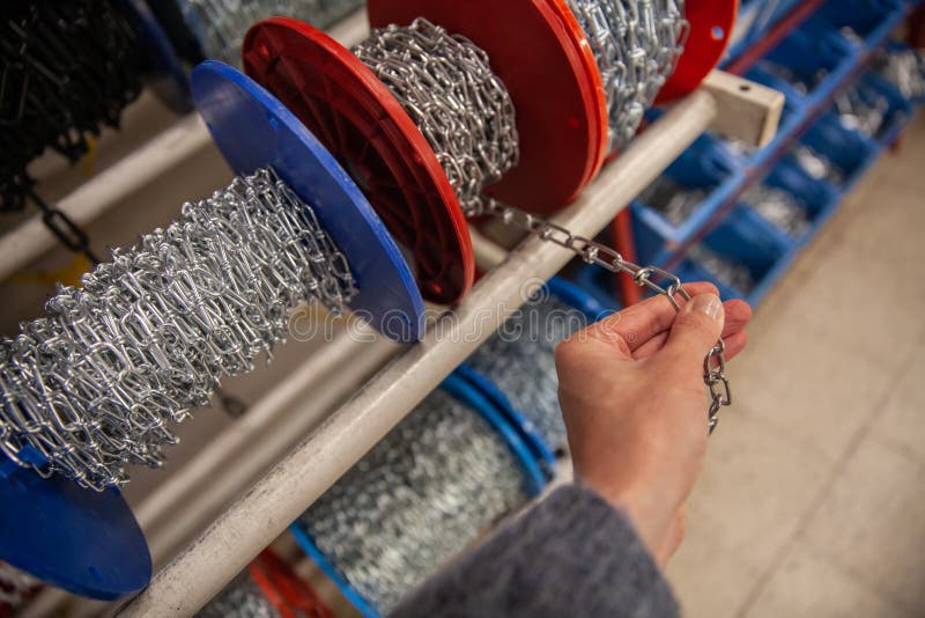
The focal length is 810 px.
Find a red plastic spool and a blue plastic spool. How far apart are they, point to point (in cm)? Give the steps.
Red plastic spool: at (368, 145), depth ≈ 49.5 cm
Blue plastic spool: at (316, 185), depth ≈ 47.0 cm
Difference in the image plane ≈ 3.9 cm
Depth difference = 49.5 − 47.0 = 2.5 cm
Total distance = √(difference in the image plane² + depth difference²) = √(3.9² + 2.5²) = 4.6 cm
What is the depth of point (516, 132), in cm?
53.8
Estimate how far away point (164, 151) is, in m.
0.656
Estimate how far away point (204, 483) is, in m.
0.716
